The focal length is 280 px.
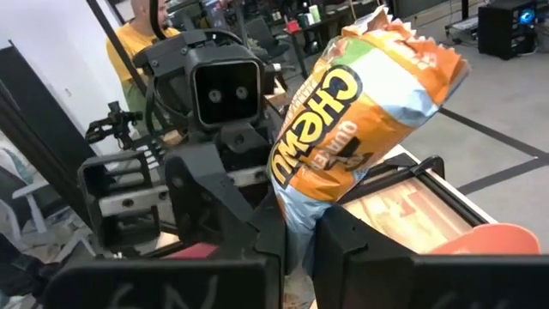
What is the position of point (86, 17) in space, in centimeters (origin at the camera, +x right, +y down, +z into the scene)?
(-242.1, -175.6, 358.0)

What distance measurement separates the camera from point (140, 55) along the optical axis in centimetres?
22.3

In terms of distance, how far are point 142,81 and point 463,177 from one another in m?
2.029

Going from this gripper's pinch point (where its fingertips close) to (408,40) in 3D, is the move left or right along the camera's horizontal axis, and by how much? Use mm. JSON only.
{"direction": "right", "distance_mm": 22}

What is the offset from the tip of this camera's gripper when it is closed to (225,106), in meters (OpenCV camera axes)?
(-0.043, -0.050, 0.080)

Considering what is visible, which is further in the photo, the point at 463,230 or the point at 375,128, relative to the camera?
the point at 463,230

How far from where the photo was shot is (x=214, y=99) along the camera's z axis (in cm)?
18.5

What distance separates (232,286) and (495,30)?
371.7cm

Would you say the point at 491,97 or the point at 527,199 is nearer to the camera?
the point at 527,199

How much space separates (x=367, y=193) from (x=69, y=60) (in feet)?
12.678

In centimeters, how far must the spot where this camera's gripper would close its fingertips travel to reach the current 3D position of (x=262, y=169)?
7.7

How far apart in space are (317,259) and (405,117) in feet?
0.153

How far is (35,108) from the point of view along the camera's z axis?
8.531 feet

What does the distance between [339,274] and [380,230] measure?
57.6 cm

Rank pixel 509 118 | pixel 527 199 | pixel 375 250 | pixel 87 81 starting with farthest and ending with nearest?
pixel 87 81 → pixel 509 118 → pixel 527 199 → pixel 375 250

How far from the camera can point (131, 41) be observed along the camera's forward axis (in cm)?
149.8

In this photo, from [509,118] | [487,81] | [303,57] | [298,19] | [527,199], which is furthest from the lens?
[303,57]

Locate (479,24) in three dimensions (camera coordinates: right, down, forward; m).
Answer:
(2.167, -1.355, 2.909)

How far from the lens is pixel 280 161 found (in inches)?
3.22

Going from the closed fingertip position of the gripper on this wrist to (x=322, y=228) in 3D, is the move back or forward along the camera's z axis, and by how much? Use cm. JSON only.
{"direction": "back", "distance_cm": 3.4}

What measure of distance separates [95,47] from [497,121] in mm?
4439

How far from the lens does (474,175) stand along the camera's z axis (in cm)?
169.1

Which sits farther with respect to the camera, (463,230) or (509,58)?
(509,58)

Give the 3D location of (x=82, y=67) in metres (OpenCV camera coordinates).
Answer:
(-2.337, -1.054, 3.396)

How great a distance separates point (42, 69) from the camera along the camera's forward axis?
2924 millimetres

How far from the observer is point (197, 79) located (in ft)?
0.570

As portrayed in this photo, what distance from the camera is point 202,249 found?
0.645m
